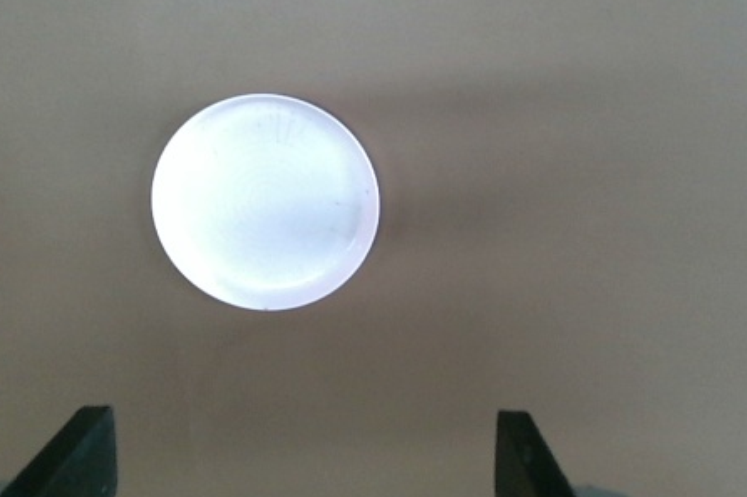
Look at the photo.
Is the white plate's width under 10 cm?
no
